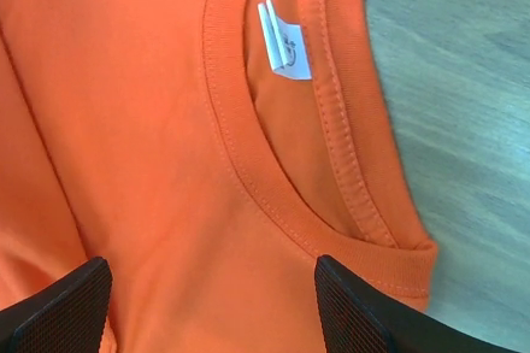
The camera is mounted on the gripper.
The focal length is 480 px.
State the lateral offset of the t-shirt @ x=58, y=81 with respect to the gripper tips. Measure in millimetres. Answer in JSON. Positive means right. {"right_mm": -91}
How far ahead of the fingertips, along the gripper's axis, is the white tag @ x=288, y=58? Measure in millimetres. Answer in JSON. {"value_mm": 91}
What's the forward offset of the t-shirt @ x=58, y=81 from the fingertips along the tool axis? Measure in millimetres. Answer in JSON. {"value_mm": 149}
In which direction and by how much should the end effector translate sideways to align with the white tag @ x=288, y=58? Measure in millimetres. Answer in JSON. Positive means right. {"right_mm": 31}
